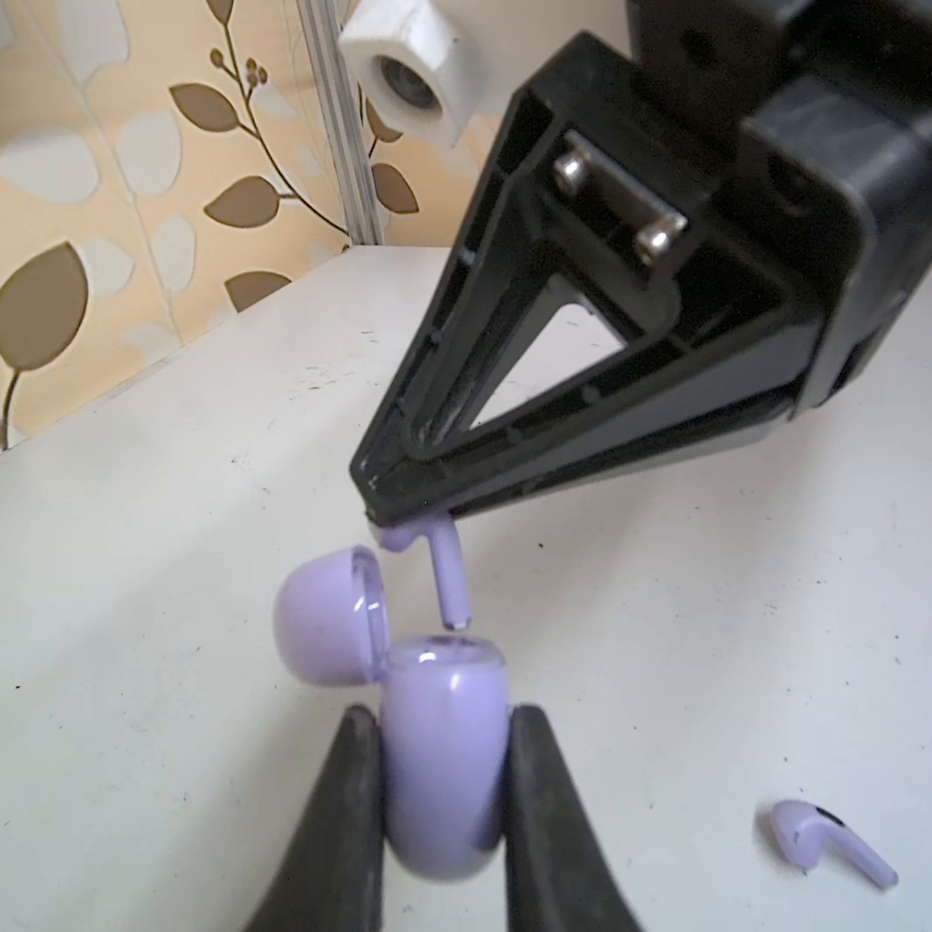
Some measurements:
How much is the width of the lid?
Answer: 20 mm
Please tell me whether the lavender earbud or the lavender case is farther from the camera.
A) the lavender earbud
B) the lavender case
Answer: A)
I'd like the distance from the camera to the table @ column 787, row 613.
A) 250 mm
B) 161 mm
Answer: A)
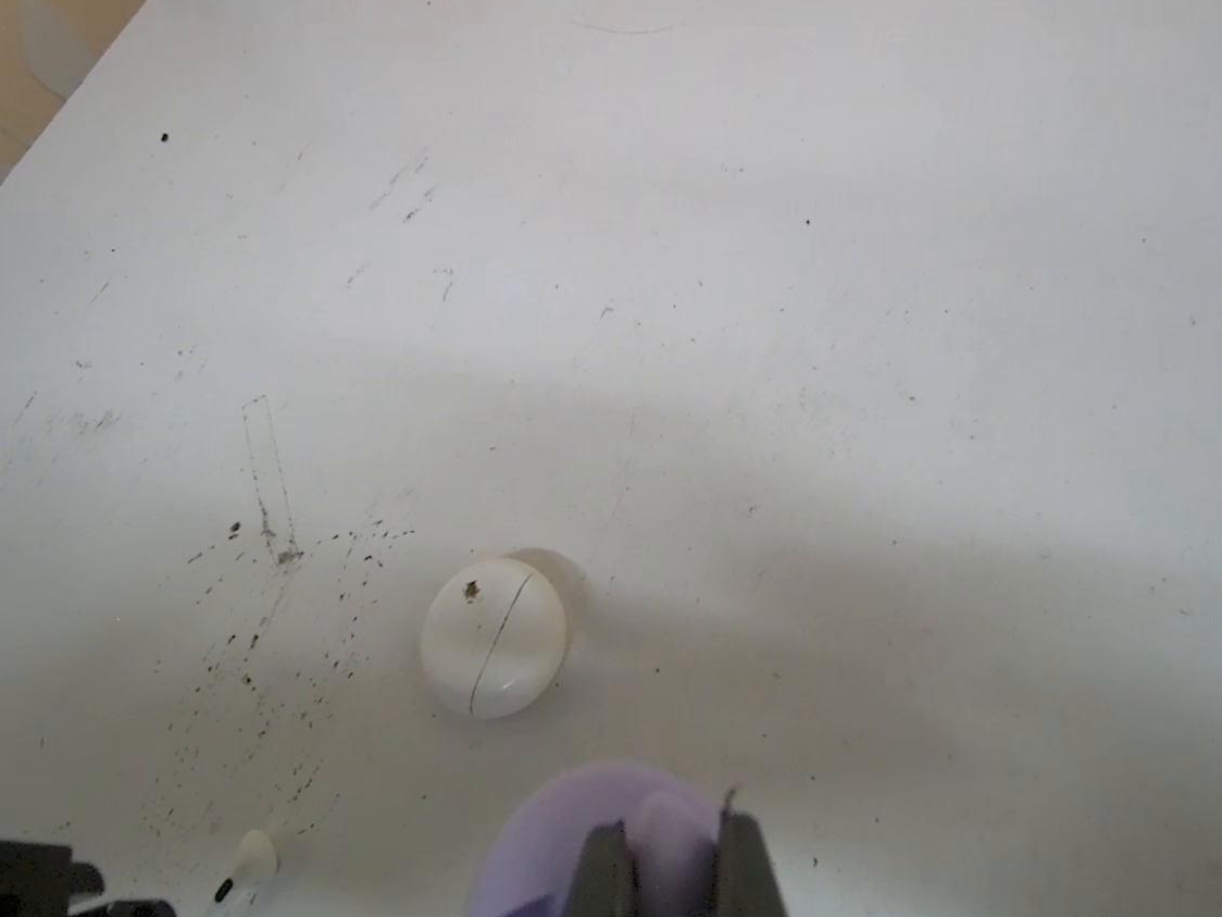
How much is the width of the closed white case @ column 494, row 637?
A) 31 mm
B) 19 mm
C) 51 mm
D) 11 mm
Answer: C)
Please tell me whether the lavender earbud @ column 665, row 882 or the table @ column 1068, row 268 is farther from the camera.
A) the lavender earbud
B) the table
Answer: B)
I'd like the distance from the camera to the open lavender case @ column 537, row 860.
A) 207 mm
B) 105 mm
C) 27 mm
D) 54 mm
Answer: B)
